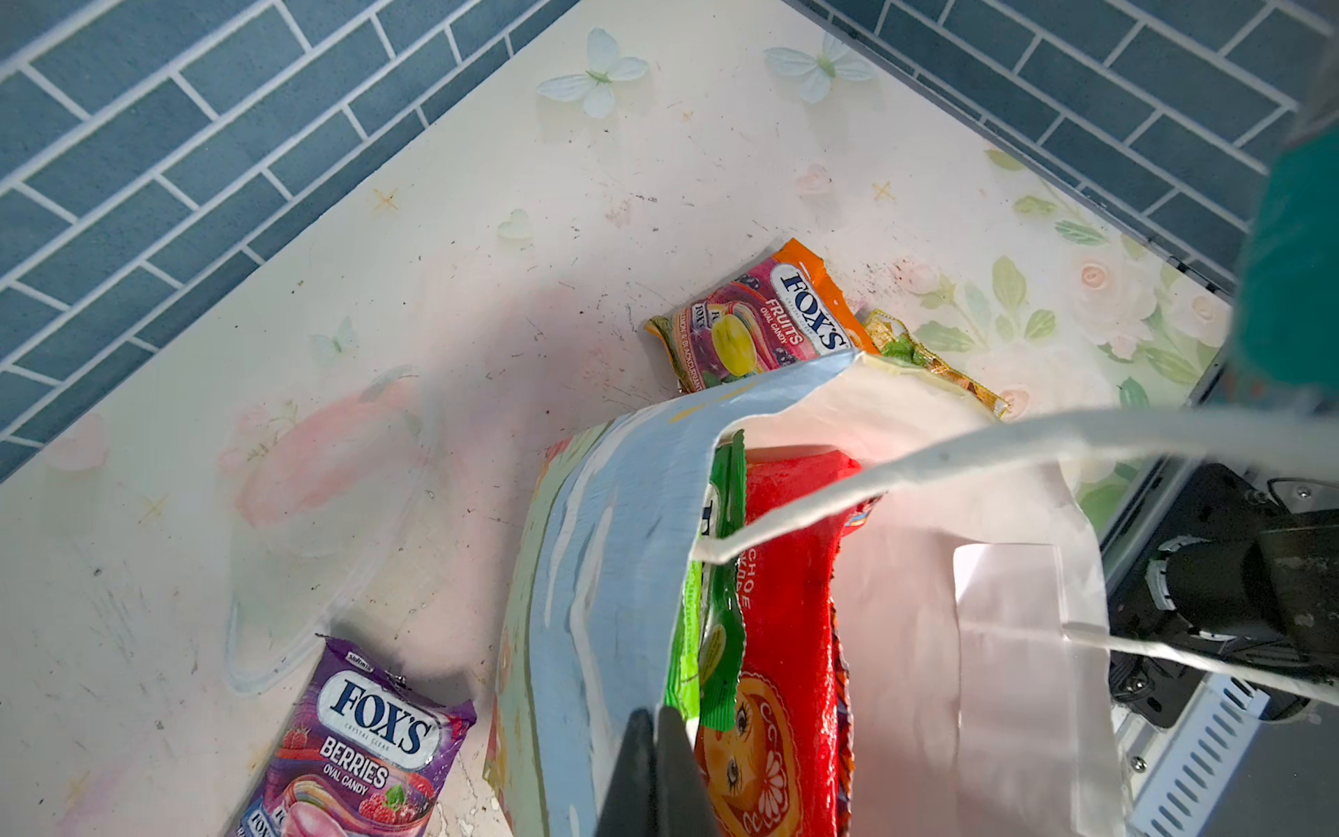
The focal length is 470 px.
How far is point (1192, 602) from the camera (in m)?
0.343
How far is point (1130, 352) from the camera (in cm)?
41.7
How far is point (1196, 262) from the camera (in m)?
0.470
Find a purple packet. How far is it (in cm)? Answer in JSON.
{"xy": [360, 762], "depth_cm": 32.3}
